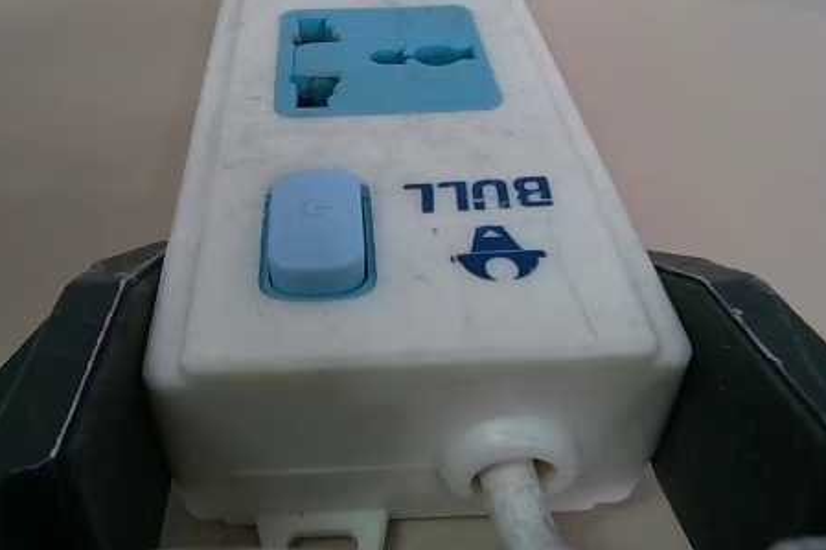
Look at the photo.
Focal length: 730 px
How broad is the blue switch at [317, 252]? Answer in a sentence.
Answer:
In reality, the blue switch at [317, 252] is 1.1 cm wide.
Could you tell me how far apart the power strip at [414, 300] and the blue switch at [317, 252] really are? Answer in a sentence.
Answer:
The estimated distance from the blue switch at [317, 252] to the power strip at [414, 300] is 1.1 cm.
